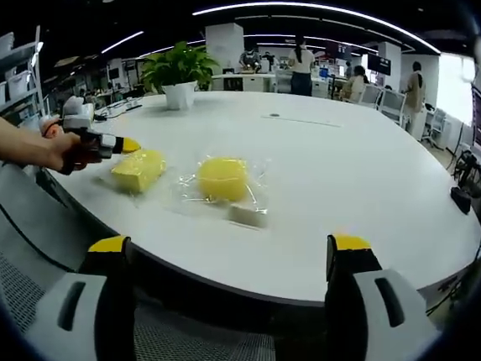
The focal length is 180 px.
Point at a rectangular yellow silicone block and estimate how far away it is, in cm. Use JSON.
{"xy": [137, 170], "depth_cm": 27.3}
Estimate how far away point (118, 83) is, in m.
4.78
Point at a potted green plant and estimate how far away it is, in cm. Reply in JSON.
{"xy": [177, 71], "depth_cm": 68.9}
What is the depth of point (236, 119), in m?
0.61
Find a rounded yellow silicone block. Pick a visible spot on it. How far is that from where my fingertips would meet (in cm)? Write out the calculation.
Where the fingertips would meet: at (244, 231), depth: about 12.8 cm
Rounded yellow silicone block: at (222, 178), depth: about 25.2 cm
Ahead = object depth - fingertip depth = 25.2 - 12.8 = 12.4 cm
Right of the fingertips: about -2.2 cm
Down from the fingertips: about -2.9 cm
Straight-line distance = sqrt(ahead^2 + right^2 + down^2) = sqrt(12.4^2 + (-2.2)^2 + (-2.9)^2) = 12.9 cm
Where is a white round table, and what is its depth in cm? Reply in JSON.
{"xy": [363, 188], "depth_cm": 25.9}
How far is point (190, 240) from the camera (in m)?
0.20
